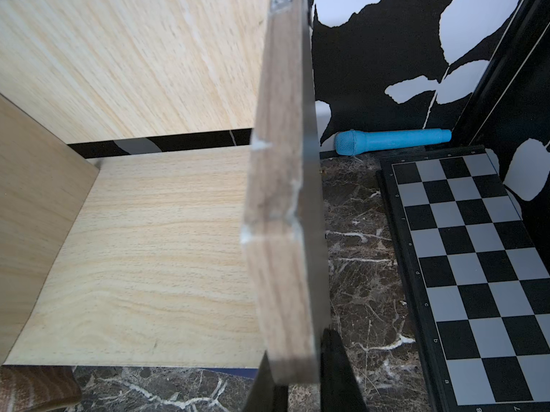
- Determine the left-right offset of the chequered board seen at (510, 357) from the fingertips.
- 24.6 cm right
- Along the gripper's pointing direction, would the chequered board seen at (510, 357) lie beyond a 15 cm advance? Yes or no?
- No
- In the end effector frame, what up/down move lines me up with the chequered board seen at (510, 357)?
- 19.3 cm down
